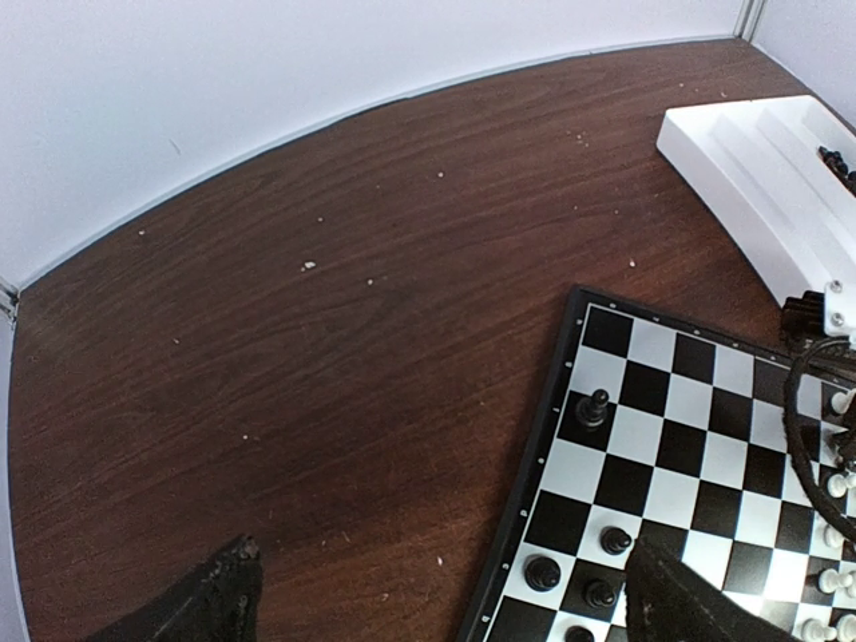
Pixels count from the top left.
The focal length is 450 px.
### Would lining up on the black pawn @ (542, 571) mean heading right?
Yes

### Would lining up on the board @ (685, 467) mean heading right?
Yes

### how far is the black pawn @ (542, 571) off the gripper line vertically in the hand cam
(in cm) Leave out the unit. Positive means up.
-11.8

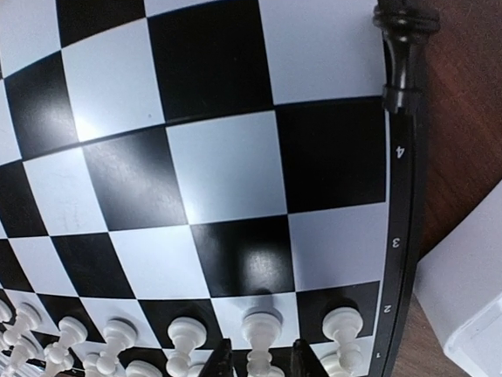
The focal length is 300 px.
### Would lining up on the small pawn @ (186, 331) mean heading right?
No

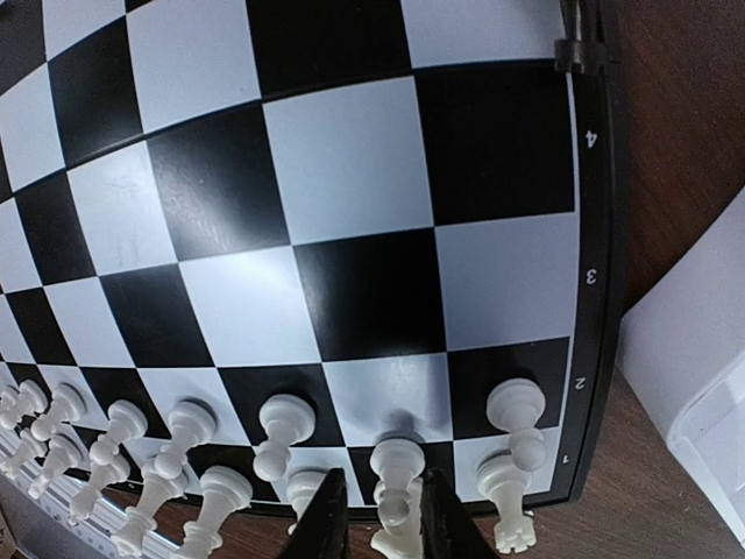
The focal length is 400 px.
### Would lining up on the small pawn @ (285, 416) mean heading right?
No

